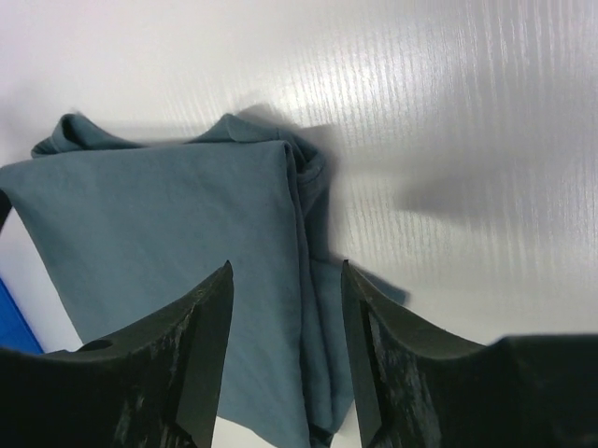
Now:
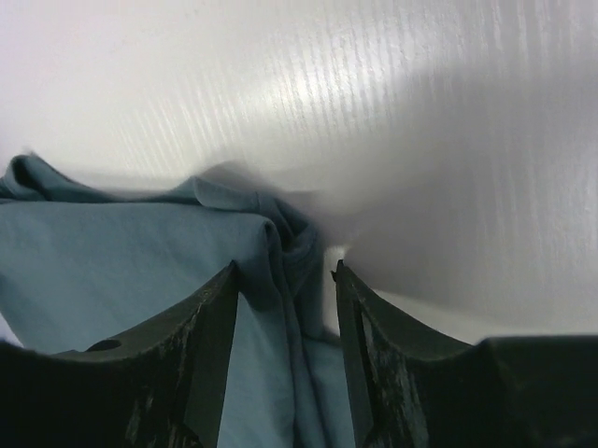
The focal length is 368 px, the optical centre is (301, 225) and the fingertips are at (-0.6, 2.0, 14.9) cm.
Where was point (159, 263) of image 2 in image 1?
[190, 193]
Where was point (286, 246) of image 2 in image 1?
[300, 169]
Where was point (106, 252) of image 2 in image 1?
[144, 189]
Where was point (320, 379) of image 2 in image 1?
[325, 301]
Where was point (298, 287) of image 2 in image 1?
[309, 206]
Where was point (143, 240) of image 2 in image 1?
[176, 174]
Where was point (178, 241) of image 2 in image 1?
[208, 172]
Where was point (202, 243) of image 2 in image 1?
[229, 172]
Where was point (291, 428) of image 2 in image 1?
[297, 343]
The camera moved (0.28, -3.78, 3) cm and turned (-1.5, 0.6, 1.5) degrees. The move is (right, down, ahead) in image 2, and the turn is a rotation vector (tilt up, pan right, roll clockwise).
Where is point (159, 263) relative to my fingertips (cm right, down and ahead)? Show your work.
Same point in image 1: (190, 193)
Lens distortion: small
With the camera's turn undone = (190, 193) rotated by (1.5, -0.6, -1.5) degrees = (185, 186)
Shift in y = 186 - 263 = -77 px
Pixels from centre = 186 - 225 = -39 px
Depth = (focal length · move down - pixels from centre · move ahead) / shift = (368 · (-3.78) - (-39) · 3) / (-77) = (-1391.04 - (-117)) / (-77) = -1274.04 / (-77) = 16.5 cm
Right of the camera = (x - centre x) · depth / focal length = (159 - 301) · 16.5 / 368 = -6.4 cm
Down from the camera = (y - centre y) · depth / focal length = (263 - 225) · 16.5 / 368 = 1.7 cm
From the fingertips = (right, down, depth) - fingertips = (-6.4, 1.7, 16.5) - (-0.6, 2.0, 14.9) = (-5.8, -0.3, 1.6) cm
Between the fingers? no
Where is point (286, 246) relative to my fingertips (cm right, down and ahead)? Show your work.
Same point in image 1: (300, 169)
Lens distortion: small
With the camera's turn undone = (300, 169) rotated by (1.5, -0.6, -1.5) degrees = (295, 159)
Shift in y = 159 - 246 = -87 px
Pixels from centre = 159 - 225 = -66 px
Depth = (focal length · move down - pixels from centre · move ahead) / shift = (368 · (-3.78) - (-66) · 3) / (-87) = (-1391.04 - (-198)) / (-87) = -1193.04 / (-87) = 13.7 cm
Right of the camera = (x - centre x) · depth / focal length = (286 - 301) · 13.7 / 368 = -0.6 cm
Down from the camera = (y - centre y) · depth / focal length = (246 - 225) · 13.7 / 368 = 0.8 cm
From the fingertips = (right, down, depth) - fingertips = (-0.6, 0.8, 13.7) - (-0.6, 2.0, 14.9) = (0.0, -1.2, -1.2) cm
Between the fingers? maybe
